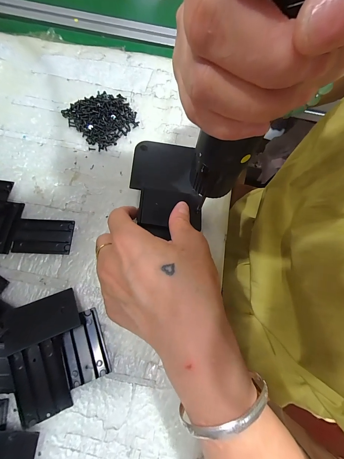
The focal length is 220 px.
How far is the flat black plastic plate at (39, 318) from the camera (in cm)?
18.9
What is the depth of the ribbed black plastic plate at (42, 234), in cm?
22.4
